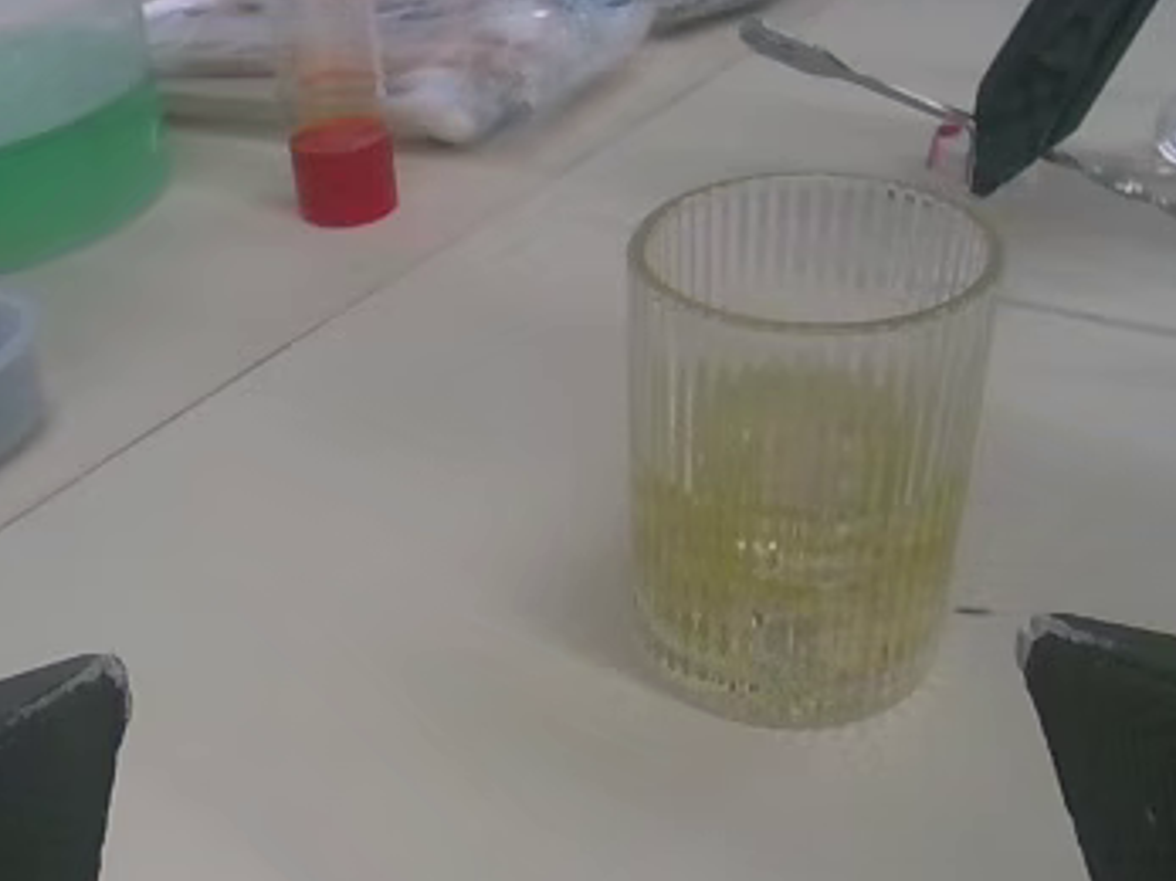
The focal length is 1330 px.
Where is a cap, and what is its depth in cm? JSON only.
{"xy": [343, 160], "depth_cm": 47.6}
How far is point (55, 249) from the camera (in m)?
0.485
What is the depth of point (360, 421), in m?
0.384
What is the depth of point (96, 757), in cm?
9.4
